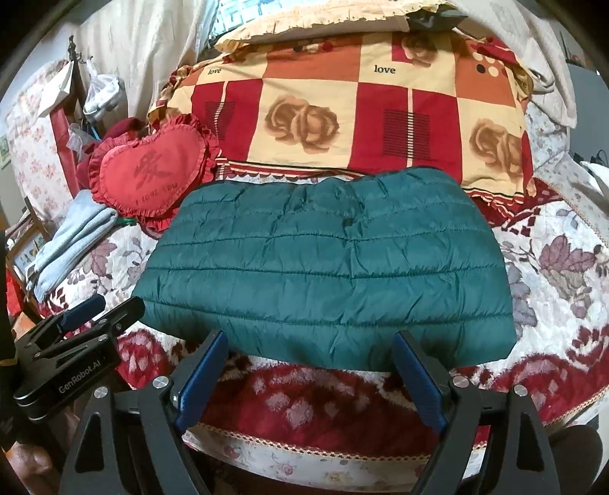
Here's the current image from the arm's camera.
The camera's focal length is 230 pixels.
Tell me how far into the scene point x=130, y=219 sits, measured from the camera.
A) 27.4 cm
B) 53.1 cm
B
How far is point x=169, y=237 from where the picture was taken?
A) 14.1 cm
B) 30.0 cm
B
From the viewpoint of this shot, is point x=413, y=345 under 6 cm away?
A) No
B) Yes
A
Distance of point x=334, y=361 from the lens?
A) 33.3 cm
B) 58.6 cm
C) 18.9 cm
C
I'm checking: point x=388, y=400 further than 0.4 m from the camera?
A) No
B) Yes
A
